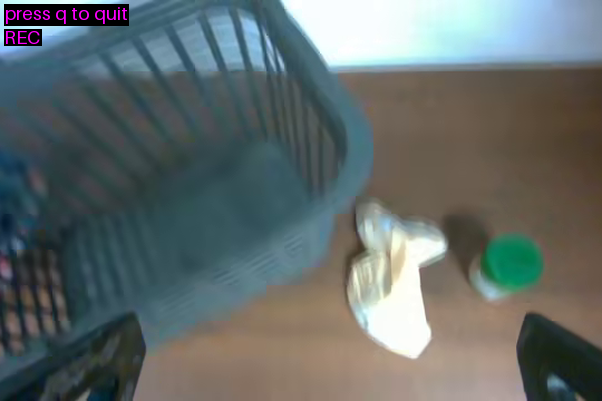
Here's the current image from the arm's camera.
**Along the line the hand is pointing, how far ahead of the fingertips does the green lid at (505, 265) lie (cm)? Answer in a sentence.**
Looking down the gripper's axis, the fingertips are behind the green lid at (505, 265) by 28.8 centimeters.

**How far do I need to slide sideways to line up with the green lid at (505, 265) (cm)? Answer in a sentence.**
The left/right gap between the gripper fingers and the green lid at (505, 265) measures 20.2 centimeters right.

